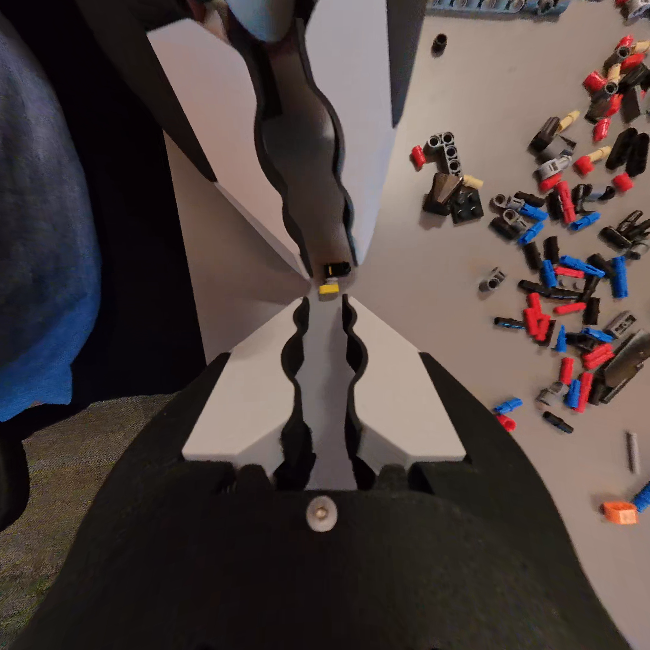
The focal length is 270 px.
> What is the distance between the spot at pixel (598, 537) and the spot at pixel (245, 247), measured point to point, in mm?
272 mm
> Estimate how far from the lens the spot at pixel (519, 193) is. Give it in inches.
6 in
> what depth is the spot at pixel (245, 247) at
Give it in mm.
164 mm
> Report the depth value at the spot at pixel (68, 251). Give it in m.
0.20 m
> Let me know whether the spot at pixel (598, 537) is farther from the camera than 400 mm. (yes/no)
No
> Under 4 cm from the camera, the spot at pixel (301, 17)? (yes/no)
No
